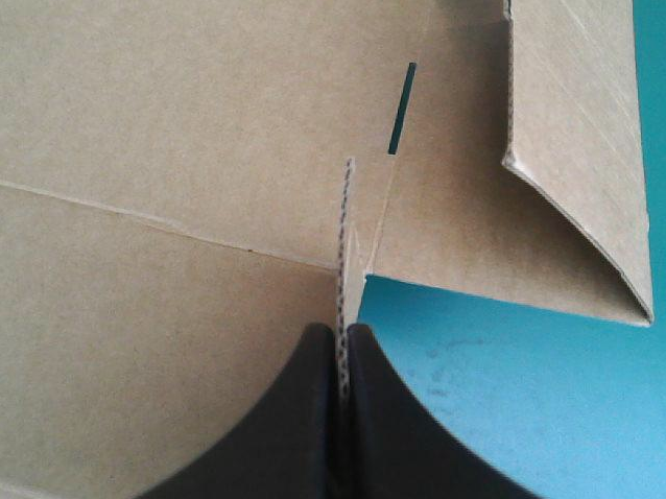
Pixel (306, 441) has a depth from the camera of 74 mm.
Measured in 3D, the distance from pixel (283, 472) to pixel (411, 434) is 21 mm.
Along the camera's viewing axis, pixel (425, 440) is 76 mm out.
